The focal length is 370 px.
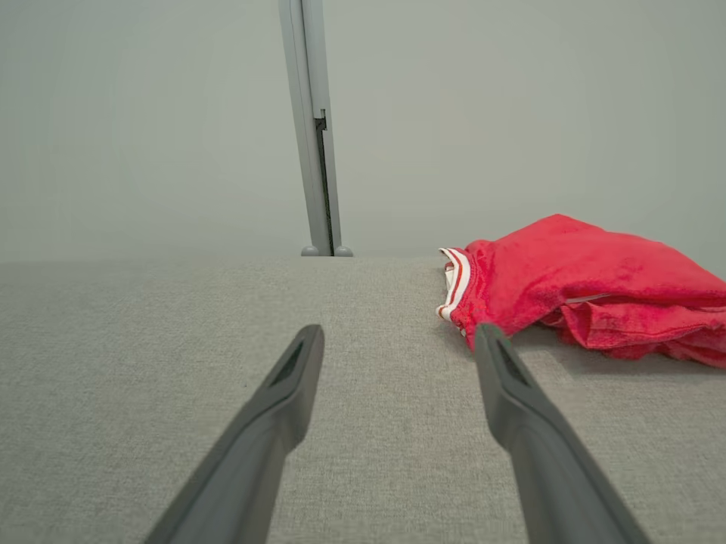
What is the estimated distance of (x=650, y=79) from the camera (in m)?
0.625

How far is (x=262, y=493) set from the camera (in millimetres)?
64

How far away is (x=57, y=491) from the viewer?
7.67 inches

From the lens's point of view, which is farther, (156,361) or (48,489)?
(156,361)

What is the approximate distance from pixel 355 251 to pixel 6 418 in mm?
637

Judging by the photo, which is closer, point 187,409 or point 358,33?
point 187,409

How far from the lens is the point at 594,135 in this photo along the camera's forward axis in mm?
671

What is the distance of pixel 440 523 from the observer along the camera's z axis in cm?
16.8

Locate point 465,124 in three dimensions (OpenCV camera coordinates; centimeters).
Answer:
(18.6, -26.7, 68.6)

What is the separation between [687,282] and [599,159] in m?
0.529

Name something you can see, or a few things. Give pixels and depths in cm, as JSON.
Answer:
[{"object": "grey worktop", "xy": [134, 318], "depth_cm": 34.1}, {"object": "red garment", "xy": [588, 279], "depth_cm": 25.7}]

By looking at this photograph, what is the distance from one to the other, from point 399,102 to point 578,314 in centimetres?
55.2

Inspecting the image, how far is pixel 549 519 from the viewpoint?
56mm

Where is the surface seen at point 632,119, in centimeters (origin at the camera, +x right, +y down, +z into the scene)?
(48.8, -27.8, 65.3)

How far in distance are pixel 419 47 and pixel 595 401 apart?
2.048 ft

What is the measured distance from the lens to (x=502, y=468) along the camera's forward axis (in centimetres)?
19.1

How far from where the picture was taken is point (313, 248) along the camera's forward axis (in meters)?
0.829
